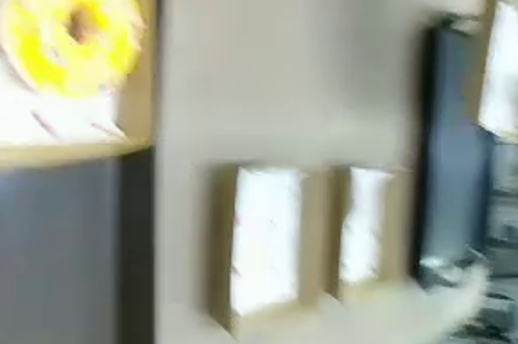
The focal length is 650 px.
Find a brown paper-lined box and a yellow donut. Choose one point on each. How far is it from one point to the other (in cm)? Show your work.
Brown paper-lined box: at (233, 181), depth ≈ 52.5 cm
Yellow donut: at (70, 24), depth ≈ 35.1 cm
Gap across the image ≈ 11.5 cm
Depth gap = 52.5 - 35.1 = 17.4 cm
Total distance = √(gap across the image² + depth gap²) = √(11.5² + 17.4²) = 20.9 cm
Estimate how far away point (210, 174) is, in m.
0.525
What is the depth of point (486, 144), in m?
1.058
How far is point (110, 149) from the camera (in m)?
0.396
